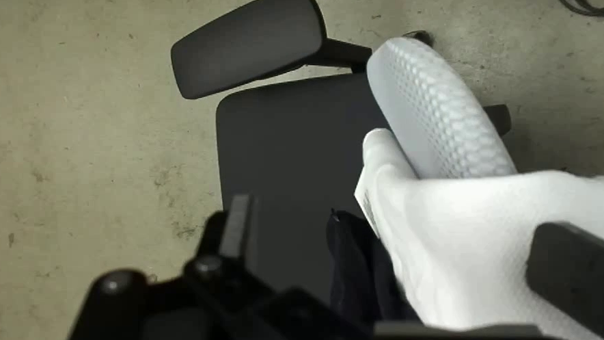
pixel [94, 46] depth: 154 centimeters
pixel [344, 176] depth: 76 centimeters
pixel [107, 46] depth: 152 centimeters
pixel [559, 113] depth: 108 centimeters
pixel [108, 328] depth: 9 centimeters
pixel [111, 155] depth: 155 centimeters
